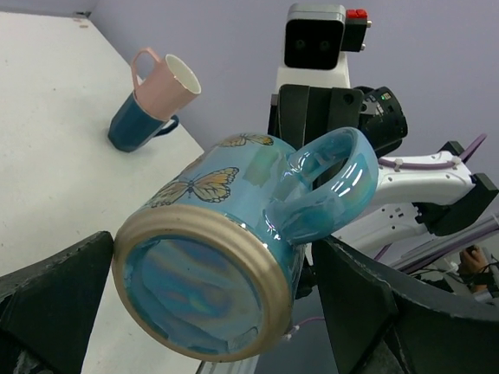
Would light from a torch held at the blue handle seen at (305, 219) have to travel left or right across the picture to reach the light blue cup seen at (207, 264)? left
Setting something down next to the blue handle seen at (305, 219) but not between the light blue cup seen at (207, 264) and the blue handle seen at (305, 219), which side of the blue handle seen at (305, 219) should it go, right or left? right
